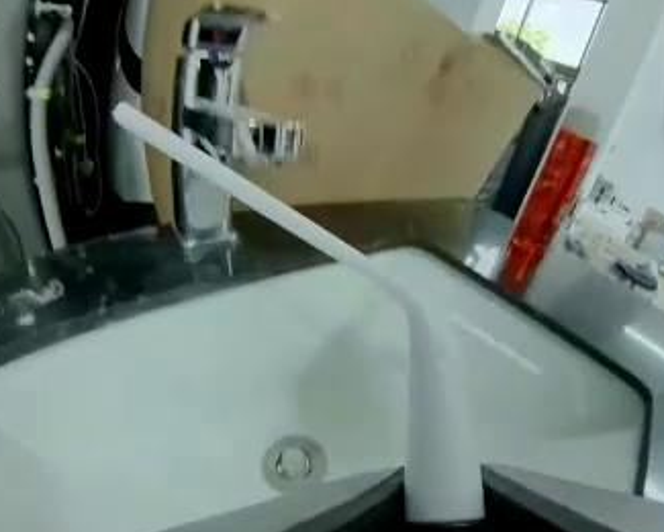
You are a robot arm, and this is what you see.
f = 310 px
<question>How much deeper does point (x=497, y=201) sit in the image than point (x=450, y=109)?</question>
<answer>37.4 inches</answer>
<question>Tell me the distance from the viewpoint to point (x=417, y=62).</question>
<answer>13.2 inches</answer>
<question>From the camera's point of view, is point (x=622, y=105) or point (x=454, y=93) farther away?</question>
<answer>Point (x=622, y=105)</answer>
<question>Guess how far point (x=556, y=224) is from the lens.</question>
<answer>14.1 inches</answer>
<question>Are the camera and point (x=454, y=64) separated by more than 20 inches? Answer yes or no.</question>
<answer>No</answer>
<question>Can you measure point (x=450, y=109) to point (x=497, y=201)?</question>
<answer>44.9 inches</answer>
